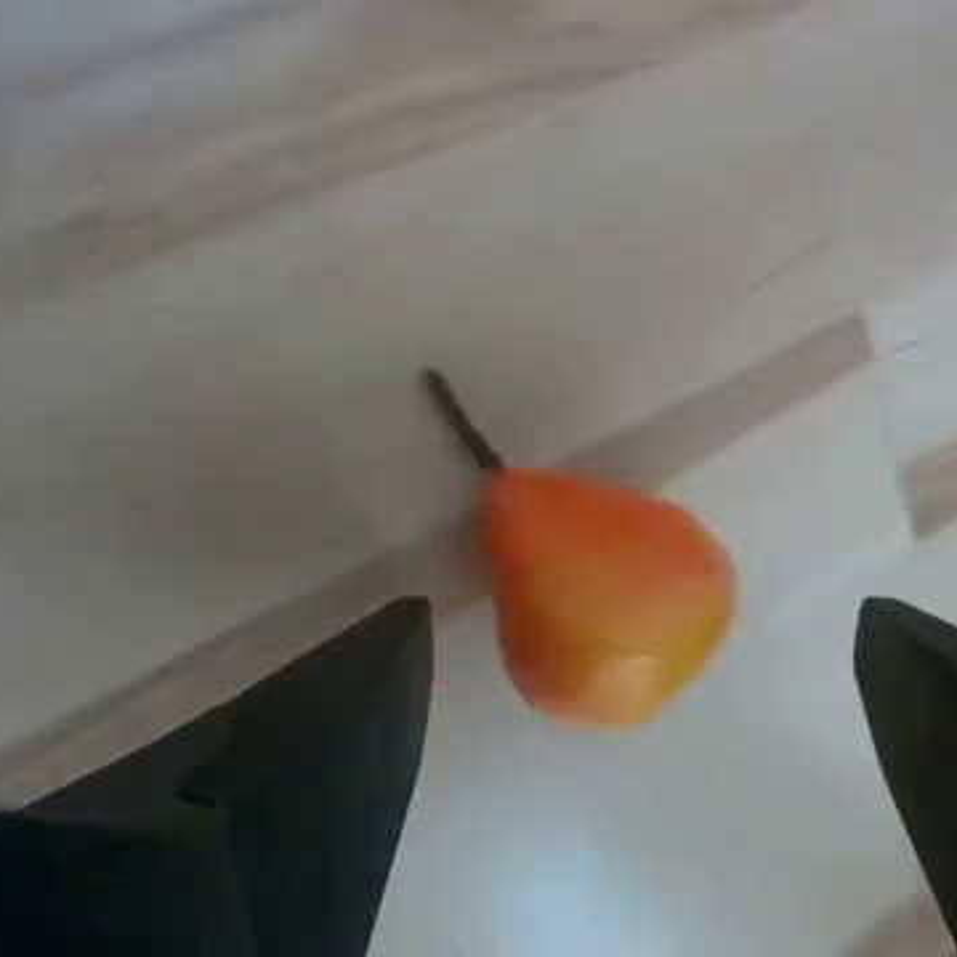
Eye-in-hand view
Estimate the left/right move needed to align the gripper with the small orange-red pear-shaped fruit at [610, 567]. Answer in centimetres. Answer in a sentence.

It comes to 0.7 centimeters left.

Does the ray from the fingers go within 2 centimeters of the dark stem at [437, 386]? (yes/no)

No

In the wrist camera, up or down from the end effector centerline, how far is the small orange-red pear-shaped fruit at [610, 567] (centimetres)? Answer in a sentence.

You need 1.2 centimeters up.

